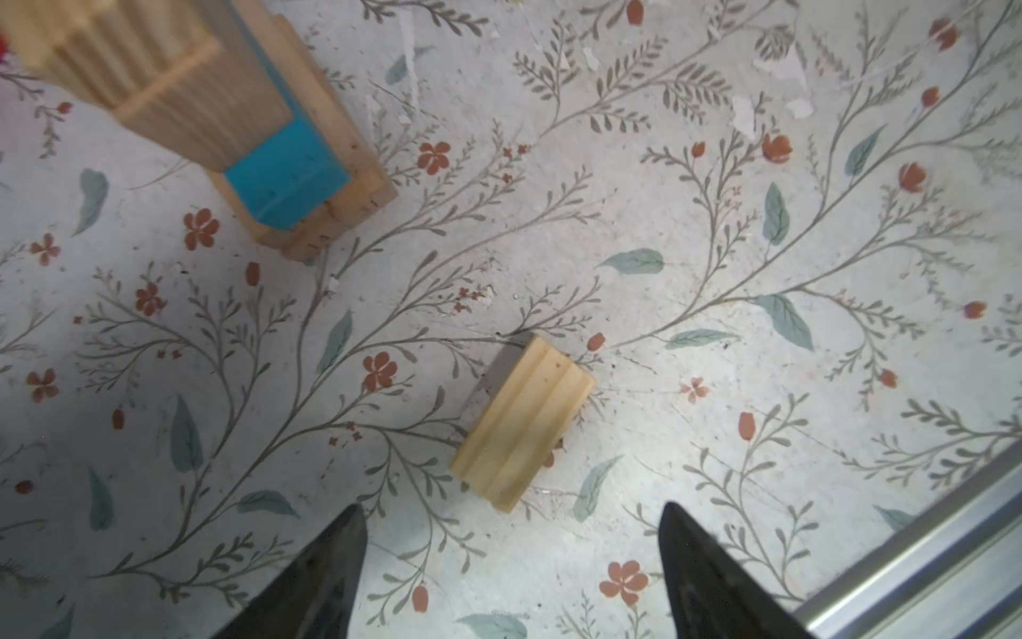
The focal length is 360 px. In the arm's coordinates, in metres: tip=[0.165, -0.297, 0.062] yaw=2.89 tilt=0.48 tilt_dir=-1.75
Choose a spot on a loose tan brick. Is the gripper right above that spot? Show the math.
Loose tan brick: pixel (524, 424)
Going straight down, the gripper lands at: (512, 463)
Gap right in the picture ≈ 0.005 m
Gap up in the picture ≈ 0.015 m
Picture right, in the arm's axes = (cos(yaw), sin(yaw)) = (cos(2.89), sin(2.89)) = (-0.969, 0.249)
Picture up, in the arm's axes = (-sin(yaw), cos(yaw)) = (-0.249, -0.969)
Move = gap right × picture right + gap up × picture up = 0.005 × (-0.969, 0.249) + 0.015 × (-0.249, -0.969) = (-0.009, -0.013) m
Target = tip + move = (0.165, -0.297) + (-0.009, -0.013) = (0.156, -0.310) m
Distance to move = √((-0.009)² + (-0.013)²) = 0.016 m
Lined up (within 0.02 m)? 0.016 < 0.02, so yes
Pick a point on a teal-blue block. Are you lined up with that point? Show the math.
Teal-blue block: pixel (287, 178)
Going straight down, the gripper lands at: (512, 463)
Gap right in the picture ≈ -0.068 m
Gap up in the picture ≈ 0.092 m
Picture right, in the arm's axes = (cos(yaw), sin(yaw)) = (cos(2.89), sin(2.89)) = (-0.969, 0.249)
Picture up, in the arm's axes = (-sin(yaw), cos(yaw)) = (-0.249, -0.969)
Move = gap right × picture right + gap up × picture up = -0.068 × (-0.969, 0.249) + 0.092 × (-0.249, -0.969) = (0.043, -0.106) m
Target = tip + move = (0.165, -0.297) + (0.043, -0.106) = (0.208, -0.403) m
Distance to move = √(0.043² + (-0.106)²) = 0.114 m
Lined up (within 0.02 m)? 0.114 ≥ 0.02, so no
